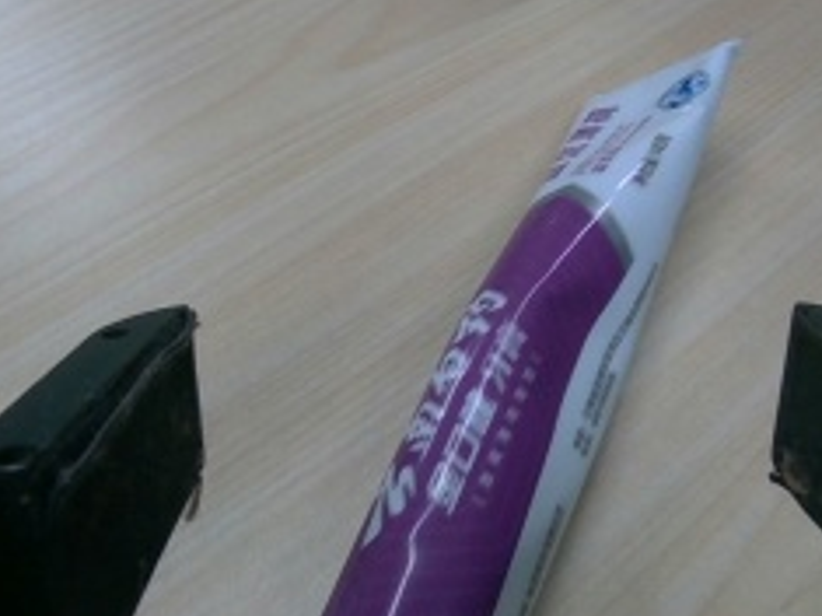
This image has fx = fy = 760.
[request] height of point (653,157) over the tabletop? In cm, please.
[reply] 2.9 cm.
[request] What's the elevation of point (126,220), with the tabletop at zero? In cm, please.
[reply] 0.0 cm.
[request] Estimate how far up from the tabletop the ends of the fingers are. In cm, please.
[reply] 5.0 cm.
